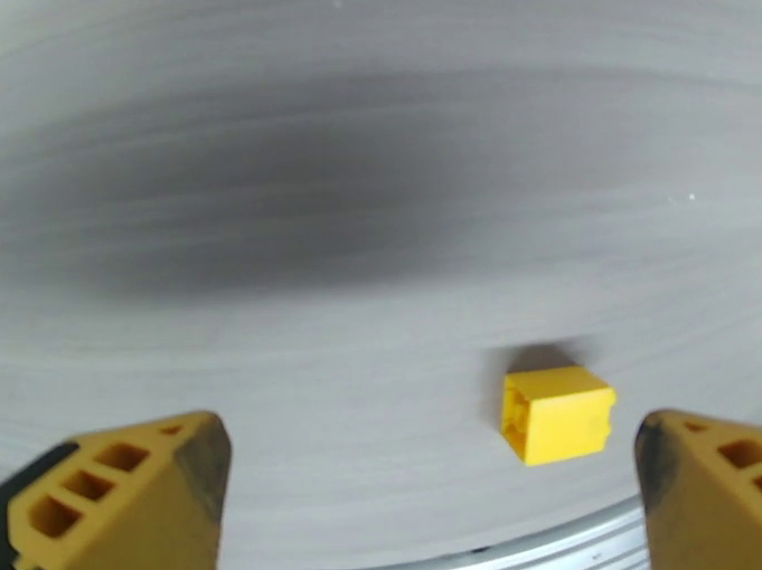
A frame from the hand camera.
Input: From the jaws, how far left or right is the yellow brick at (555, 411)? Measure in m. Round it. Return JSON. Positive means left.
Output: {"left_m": -0.05}
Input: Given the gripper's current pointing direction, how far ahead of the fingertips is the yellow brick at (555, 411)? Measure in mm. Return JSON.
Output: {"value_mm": 60}
